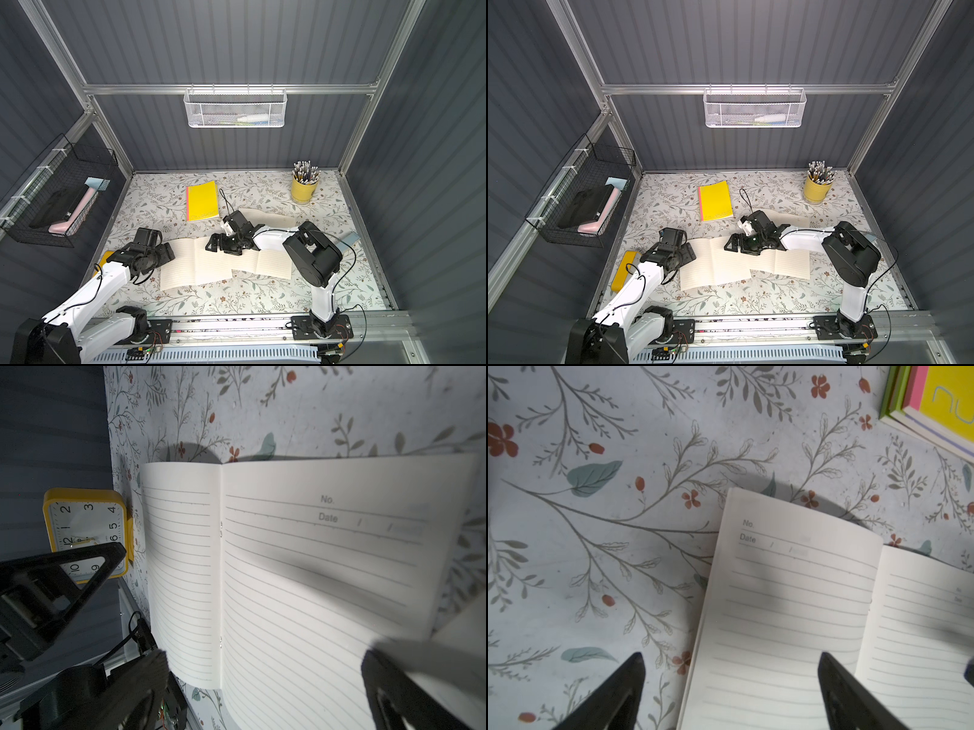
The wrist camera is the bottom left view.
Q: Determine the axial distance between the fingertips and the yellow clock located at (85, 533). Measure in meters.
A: about 0.236 m
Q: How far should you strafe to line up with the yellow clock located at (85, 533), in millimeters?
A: left: 295 mm
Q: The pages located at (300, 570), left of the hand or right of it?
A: right
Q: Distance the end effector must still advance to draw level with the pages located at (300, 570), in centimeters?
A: about 3.6 cm
